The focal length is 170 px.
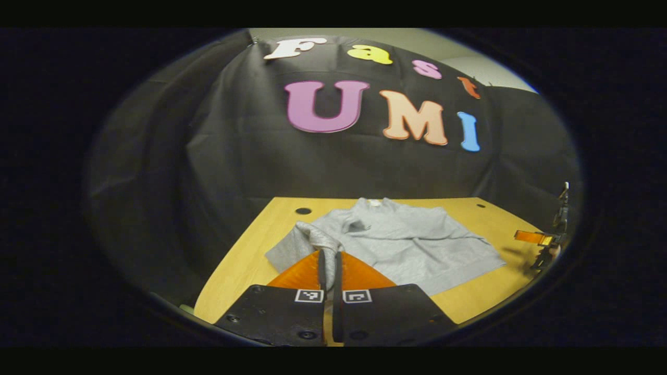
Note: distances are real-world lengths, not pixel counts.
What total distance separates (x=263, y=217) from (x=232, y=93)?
559 mm

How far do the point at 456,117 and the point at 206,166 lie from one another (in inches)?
45.08

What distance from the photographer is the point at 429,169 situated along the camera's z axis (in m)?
0.674

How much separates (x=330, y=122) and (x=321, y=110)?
6.2 centimetres

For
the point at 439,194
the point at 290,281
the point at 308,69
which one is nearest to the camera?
the point at 290,281

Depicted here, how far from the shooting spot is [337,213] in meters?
0.452

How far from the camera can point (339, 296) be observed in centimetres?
6.8

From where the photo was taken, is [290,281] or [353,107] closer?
[290,281]

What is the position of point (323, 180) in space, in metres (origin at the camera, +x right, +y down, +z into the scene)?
(-0.040, -0.052, 0.659)

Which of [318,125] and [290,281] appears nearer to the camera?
[290,281]

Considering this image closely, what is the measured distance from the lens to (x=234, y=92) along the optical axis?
0.451 meters

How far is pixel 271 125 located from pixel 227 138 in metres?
0.182

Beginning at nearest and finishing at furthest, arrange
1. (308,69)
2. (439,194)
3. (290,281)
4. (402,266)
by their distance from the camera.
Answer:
1. (290,281)
2. (402,266)
3. (308,69)
4. (439,194)

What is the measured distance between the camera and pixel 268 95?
1.609 ft

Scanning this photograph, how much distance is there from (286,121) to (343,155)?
26.5 cm

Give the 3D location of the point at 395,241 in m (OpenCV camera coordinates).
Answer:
(0.154, 0.141, 0.378)

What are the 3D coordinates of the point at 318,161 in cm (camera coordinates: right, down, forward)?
(-5.8, -13.2, 62.6)

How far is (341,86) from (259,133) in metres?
0.369

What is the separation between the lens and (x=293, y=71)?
0.465 meters

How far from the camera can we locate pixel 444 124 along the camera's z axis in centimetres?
59.2

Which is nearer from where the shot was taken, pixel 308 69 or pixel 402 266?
pixel 402 266

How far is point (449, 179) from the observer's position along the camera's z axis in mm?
684

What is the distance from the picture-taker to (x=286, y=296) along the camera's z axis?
6.2 centimetres
